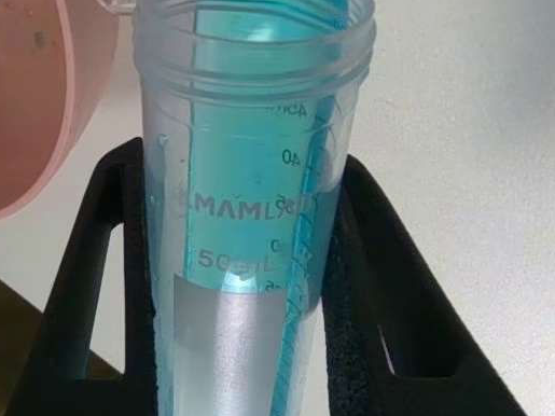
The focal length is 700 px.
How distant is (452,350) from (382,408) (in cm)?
1.4

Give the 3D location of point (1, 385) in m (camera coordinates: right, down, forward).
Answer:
(-0.746, 0.481, 1.801)

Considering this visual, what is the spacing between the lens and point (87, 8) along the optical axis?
18.5 centimetres

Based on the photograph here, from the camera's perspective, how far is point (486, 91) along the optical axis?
0.232 meters

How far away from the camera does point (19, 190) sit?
222 mm

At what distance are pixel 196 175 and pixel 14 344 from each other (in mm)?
1750

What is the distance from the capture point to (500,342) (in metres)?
0.281

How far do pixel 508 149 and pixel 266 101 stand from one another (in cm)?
16.5

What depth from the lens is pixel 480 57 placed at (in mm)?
228

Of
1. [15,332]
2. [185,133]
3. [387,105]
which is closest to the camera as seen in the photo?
[185,133]

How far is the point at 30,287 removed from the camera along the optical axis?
370 mm

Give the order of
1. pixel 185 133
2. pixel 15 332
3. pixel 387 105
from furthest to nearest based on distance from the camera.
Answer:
pixel 15 332 → pixel 387 105 → pixel 185 133

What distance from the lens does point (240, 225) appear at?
103mm

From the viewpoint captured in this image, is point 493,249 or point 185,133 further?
point 493,249

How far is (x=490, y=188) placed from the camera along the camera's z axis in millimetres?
249

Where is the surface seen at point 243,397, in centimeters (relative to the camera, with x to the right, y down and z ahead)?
(-0.6, 3.2, 11.9)

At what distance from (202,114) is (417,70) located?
0.155m

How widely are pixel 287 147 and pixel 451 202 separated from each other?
0.170m

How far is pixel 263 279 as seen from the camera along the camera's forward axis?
0.108 metres

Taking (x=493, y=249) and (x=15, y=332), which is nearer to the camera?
(x=493, y=249)

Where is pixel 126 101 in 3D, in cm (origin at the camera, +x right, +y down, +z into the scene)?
(-6.4, -4.5, 28.7)

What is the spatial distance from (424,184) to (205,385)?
0.158 meters
